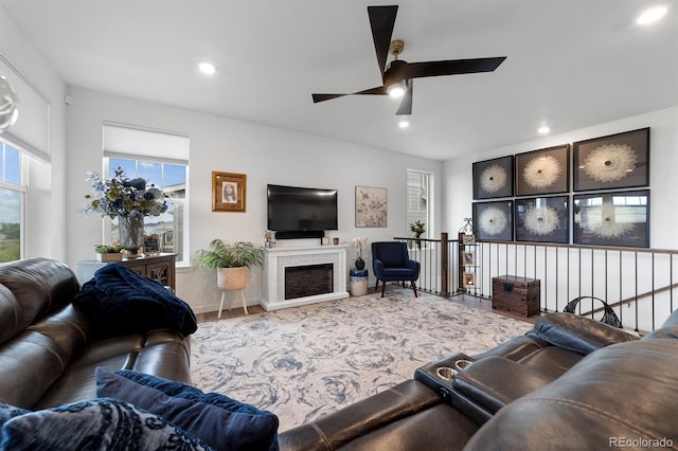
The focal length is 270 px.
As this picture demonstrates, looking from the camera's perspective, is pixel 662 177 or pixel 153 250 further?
pixel 662 177

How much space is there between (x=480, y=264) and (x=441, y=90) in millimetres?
3894

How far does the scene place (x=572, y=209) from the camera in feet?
14.3

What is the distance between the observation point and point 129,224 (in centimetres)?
257

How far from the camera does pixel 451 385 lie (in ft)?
2.97

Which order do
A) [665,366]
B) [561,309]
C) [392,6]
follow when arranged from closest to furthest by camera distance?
[665,366]
[392,6]
[561,309]

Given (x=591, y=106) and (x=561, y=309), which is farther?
(x=561, y=309)

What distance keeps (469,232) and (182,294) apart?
5.46m

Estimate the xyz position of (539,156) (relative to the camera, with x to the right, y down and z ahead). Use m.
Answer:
(3.46, -1.19, 4.70)

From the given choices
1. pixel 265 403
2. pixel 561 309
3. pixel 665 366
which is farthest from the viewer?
pixel 561 309

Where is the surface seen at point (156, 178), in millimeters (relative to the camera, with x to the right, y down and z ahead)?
(-2356, -608, 3520)

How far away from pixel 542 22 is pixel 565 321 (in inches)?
83.5

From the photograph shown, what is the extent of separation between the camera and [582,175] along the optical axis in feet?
13.8

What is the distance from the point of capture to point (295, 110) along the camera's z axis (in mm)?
3594

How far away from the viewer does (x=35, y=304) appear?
1.37 m

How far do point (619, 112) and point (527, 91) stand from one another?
1728mm

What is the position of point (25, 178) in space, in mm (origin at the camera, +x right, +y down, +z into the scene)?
(-2793, -421, 2436)

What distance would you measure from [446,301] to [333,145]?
320 cm

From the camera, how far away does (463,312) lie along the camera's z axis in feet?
12.1

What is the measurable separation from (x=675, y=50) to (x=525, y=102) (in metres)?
1.17

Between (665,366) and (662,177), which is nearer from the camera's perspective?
(665,366)

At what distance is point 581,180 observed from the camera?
422 cm

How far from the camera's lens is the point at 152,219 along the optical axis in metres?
3.51
